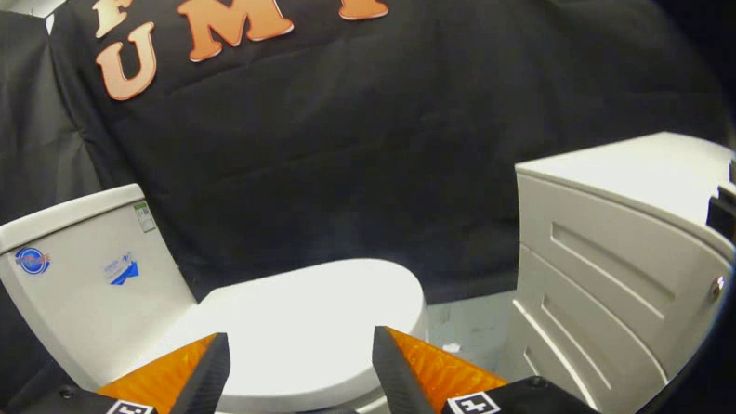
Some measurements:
Of the two, point (142, 205) and point (163, 134), which one is farther back? Reply in plain English.
From the camera's viewpoint, the farther of point (142, 205) and point (163, 134) is point (163, 134).
What distance is point (427, 78) from the camera at? Reply in plain English.
The z-distance from the camera to point (427, 78) is 104.3 cm.
How far off is point (432, 164) from whoever took this picture? Reply in plain English.
Point (432, 164) has a depth from the camera of 116.9 cm.
Please tell me the depth of point (328, 201) as seen from the camera. Reply in plain English.
From where the picture was taken, point (328, 201) is about 121.3 cm away.
Is point (132, 175) less than 90 cm from the camera?
no
